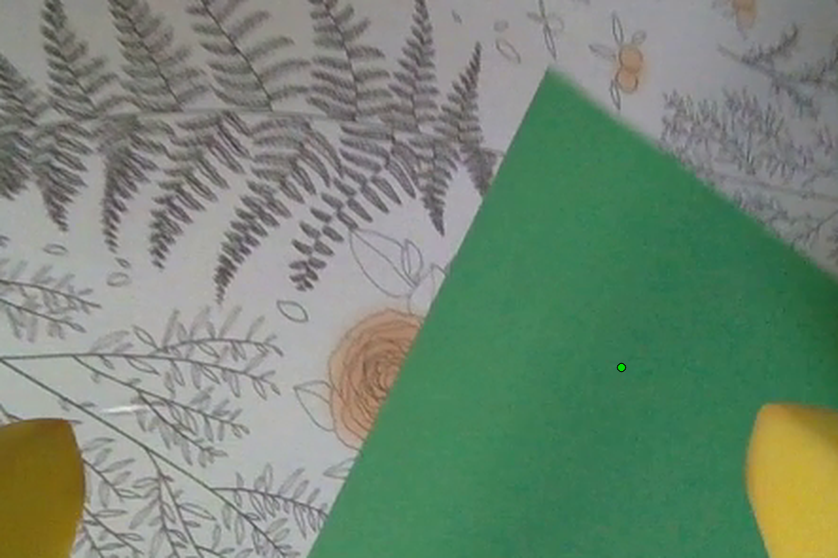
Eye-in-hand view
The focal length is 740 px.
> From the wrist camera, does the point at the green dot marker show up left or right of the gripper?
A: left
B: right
B
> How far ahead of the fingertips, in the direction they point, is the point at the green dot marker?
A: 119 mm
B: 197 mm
A
